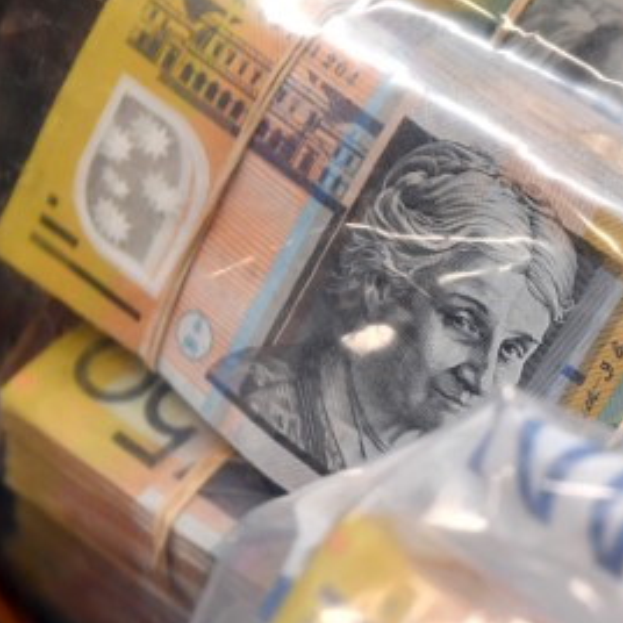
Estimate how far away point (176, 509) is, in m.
0.658
